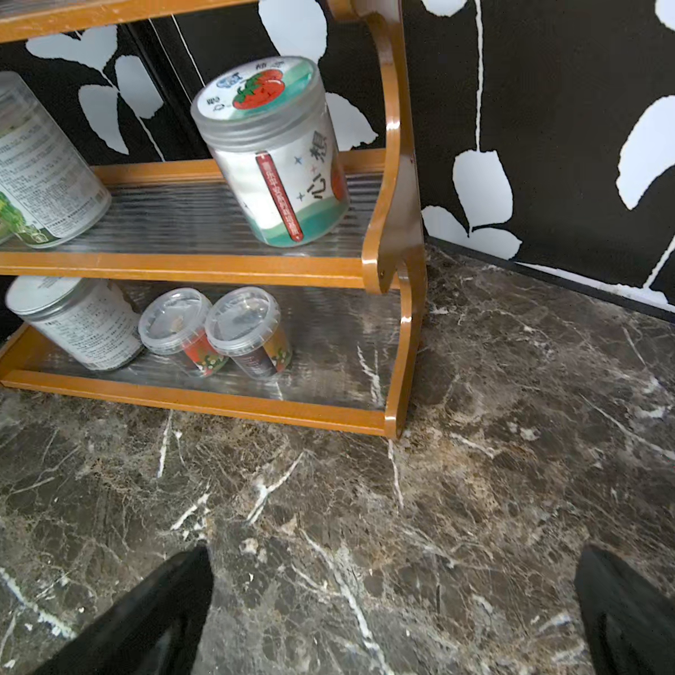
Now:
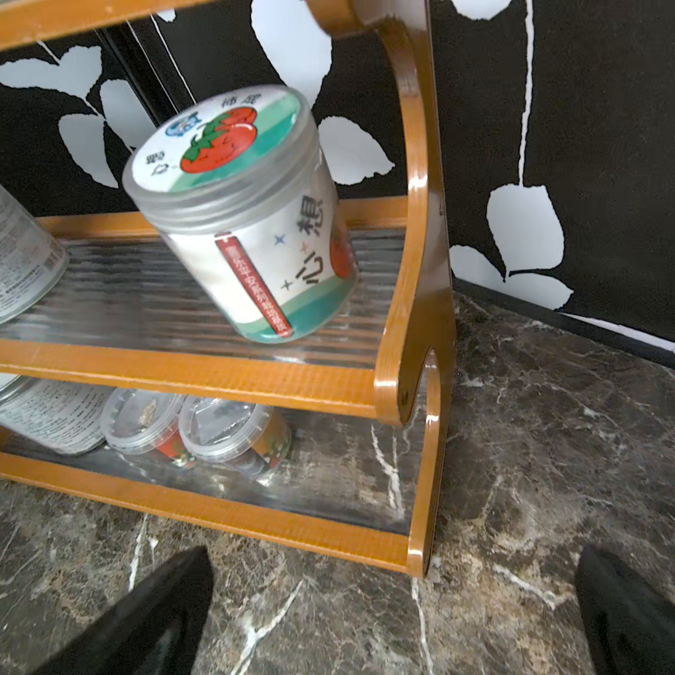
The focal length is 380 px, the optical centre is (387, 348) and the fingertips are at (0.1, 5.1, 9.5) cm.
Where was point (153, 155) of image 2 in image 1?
[211, 99]
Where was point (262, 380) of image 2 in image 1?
[282, 267]
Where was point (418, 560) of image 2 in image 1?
[393, 424]
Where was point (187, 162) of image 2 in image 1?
[237, 103]
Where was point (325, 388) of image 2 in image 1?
[327, 269]
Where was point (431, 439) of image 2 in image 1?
[404, 335]
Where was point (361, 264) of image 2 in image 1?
[352, 197]
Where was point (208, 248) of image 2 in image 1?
[249, 163]
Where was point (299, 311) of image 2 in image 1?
[308, 219]
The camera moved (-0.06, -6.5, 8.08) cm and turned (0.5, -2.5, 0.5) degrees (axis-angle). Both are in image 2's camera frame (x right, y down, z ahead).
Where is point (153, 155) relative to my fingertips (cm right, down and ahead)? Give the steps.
Match in image 1: (211, 99)
Lens distortion: small
With the camera's turn undone = (211, 99) rotated by (-0.5, 2.5, -0.5) degrees = (230, 110)
Shift in x = 230 - 153 = 77 px
Pixels from centre = 230 - 387 = -157 px
Depth = (focal length * move right - pixels from centre * move ahead) / shift = (380 * (-0.06) - (-157) * 8.08) / 77 = (-22.8 - (-1268.56)) / 77 = 1245.76 / 77 = 16.2 cm
Right of the camera: about -10.0 cm
Down from the camera: about -7.7 cm
From the fingertips = (right, down, depth) - fingertips = (-10.0, -7.7, 16.2) - (0.1, 5.1, 9.5) = (-10.1, -12.8, 6.7) cm
If I closed now, would that point be between the fingertips? no
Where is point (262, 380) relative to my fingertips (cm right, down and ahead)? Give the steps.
Match in image 1: (282, 267)
Lens distortion: small, but non-square pixels can throw off triangulation
Depth by eye: about 19.3 cm
Right of the camera = (x - centre x) * depth / focal length = (262 - 387) * 19.3 / 380 = -6.3 cm
Down from the camera = (y - centre y) * depth / focal length = (380 - 348) * 19.3 / 380 = 1.6 cm
From the fingertips = (right, down, depth) - fingertips = (-6.3, 1.6, 19.3) - (0.1, 5.1, 9.5) = (-6.4, -3.5, 9.8) cm
If I closed now, would that point be between the fingertips? no
